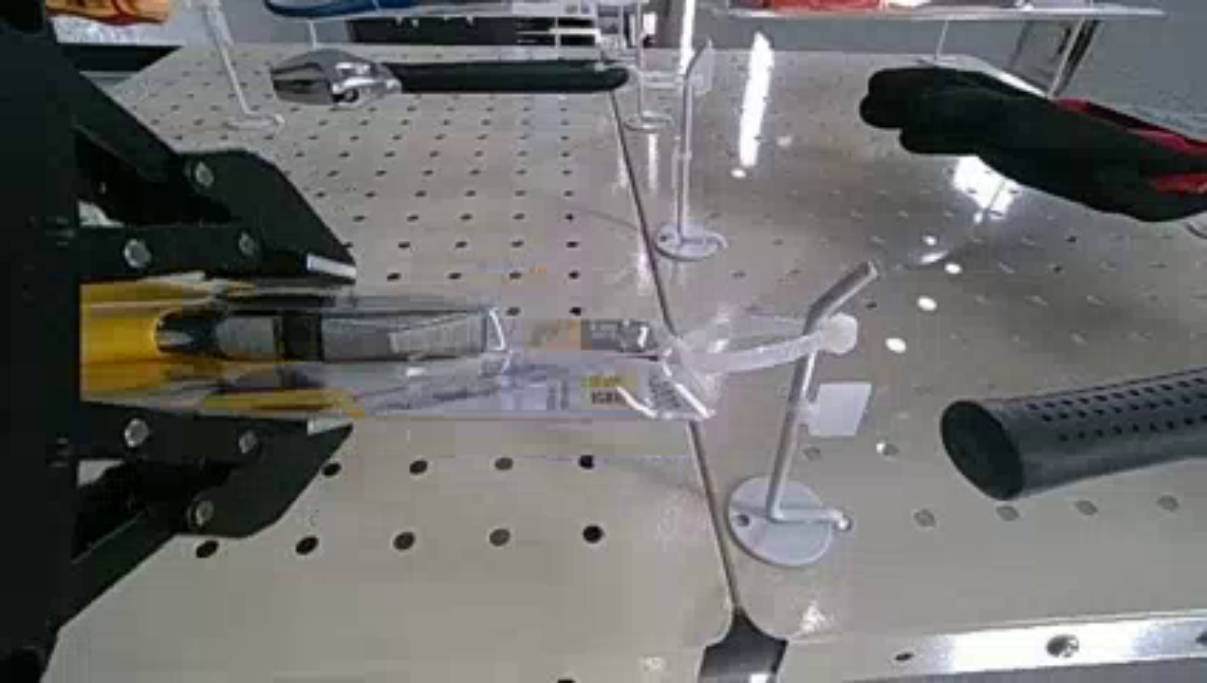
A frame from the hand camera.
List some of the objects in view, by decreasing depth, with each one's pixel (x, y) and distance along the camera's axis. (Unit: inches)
- white metal display hook: [647, 120], 18.2 in
- white metal display hook: [681, 240], 13.0 in
- black and red glove: [1100, 157], 10.2 in
- black rubber handle: [502, 75], 10.2 in
- silver wrench with black handle: [340, 78], 9.8 in
- white metal display hook: [775, 519], 7.7 in
- black rubber handle: [1026, 445], 5.0 in

